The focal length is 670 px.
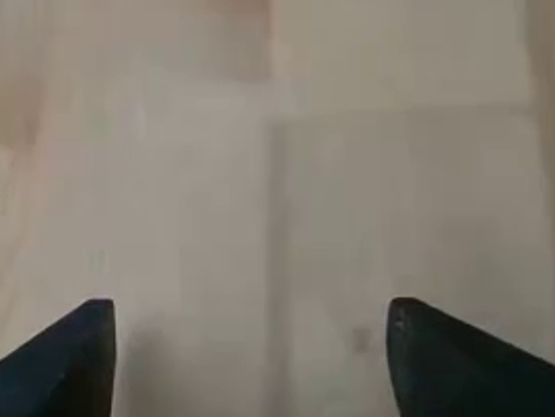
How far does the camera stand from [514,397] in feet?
0.245

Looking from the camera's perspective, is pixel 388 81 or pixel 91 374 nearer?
pixel 91 374

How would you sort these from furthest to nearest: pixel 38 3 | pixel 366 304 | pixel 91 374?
1. pixel 38 3
2. pixel 366 304
3. pixel 91 374

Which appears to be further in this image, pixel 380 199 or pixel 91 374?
pixel 380 199

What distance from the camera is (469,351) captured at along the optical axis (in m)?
0.087

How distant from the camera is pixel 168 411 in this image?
109 millimetres

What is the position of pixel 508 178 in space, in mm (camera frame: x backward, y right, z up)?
(-120, 39, 5)

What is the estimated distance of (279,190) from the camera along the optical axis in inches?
4.79

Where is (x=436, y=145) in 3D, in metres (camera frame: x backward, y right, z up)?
(-0.123, 0.027, 0.011)

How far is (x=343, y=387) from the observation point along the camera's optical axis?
0.110m

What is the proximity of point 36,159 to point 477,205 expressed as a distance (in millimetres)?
82

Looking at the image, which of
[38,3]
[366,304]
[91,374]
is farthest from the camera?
[38,3]

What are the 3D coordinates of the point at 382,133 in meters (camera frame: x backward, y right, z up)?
(-0.124, 0.018, 0.014)

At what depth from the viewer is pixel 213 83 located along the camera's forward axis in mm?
130

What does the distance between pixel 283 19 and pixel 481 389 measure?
8.2 cm

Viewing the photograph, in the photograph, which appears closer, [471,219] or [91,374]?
[91,374]

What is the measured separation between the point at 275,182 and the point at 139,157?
0.026m

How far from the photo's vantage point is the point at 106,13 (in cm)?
13.7

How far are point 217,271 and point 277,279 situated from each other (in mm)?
11

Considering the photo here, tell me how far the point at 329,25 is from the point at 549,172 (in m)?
0.048

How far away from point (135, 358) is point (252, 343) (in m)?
0.020

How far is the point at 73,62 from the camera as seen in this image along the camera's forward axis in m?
0.133

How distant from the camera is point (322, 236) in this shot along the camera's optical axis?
0.118 m
